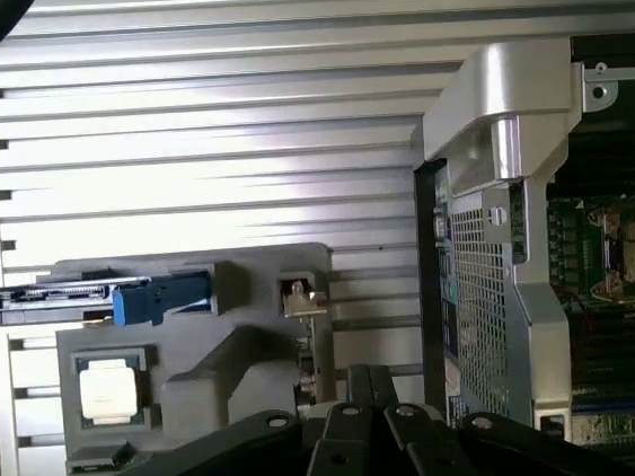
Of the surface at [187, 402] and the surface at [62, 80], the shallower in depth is the surface at [187, 402].
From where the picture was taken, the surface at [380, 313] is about 35.1 centimetres away.
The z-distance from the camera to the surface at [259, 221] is 35.4 centimetres.
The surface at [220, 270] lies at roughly 32.3 centimetres from the camera.
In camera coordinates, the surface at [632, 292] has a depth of 32.7 centimetres.
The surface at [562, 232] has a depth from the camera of 33.0 centimetres.
